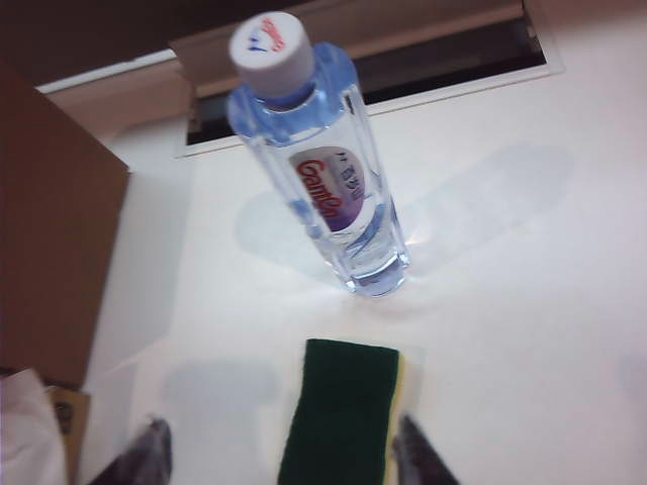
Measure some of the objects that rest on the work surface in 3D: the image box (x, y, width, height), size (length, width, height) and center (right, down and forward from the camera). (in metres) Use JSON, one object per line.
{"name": "clear plastic water bottle", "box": [227, 12, 182, 284], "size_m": [0.058, 0.042, 0.237], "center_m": [0.013, -0.022, 0.278]}

